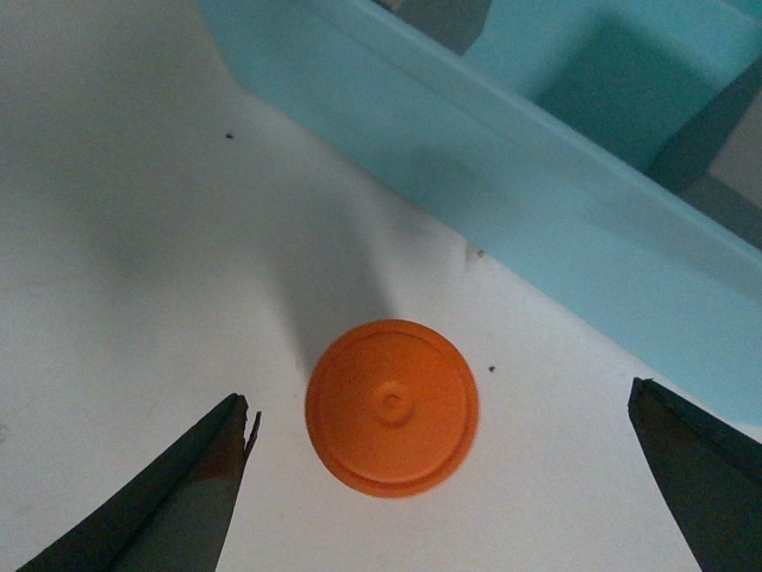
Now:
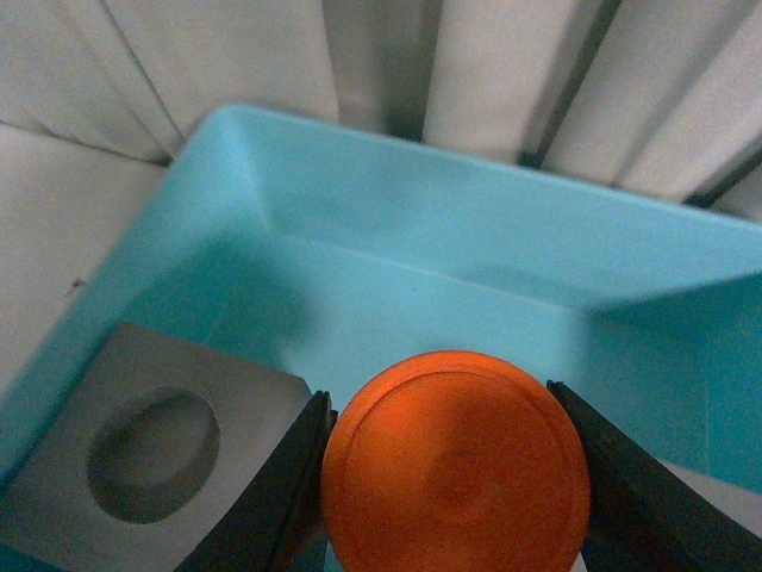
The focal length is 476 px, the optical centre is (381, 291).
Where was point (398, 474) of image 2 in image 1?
moved
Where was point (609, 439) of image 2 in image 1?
on the gripper
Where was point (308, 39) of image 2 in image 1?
out of view
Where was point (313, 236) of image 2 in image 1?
out of view
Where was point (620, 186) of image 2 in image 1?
out of view
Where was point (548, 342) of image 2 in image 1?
[727, 38]
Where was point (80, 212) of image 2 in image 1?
out of view
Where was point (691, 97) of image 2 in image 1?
out of view
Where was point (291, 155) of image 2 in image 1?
out of view
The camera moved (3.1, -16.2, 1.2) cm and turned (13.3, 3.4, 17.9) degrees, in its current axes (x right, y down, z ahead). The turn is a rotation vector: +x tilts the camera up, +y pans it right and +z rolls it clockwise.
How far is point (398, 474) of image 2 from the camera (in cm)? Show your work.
Same point in image 1: it moved, so can't triangulate
Depth by eye ≈ 7.8 cm
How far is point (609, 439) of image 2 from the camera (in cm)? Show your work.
Same point in image 1: it moves with the camera, so can't triangulate
Depth by eye ≈ 7.9 cm
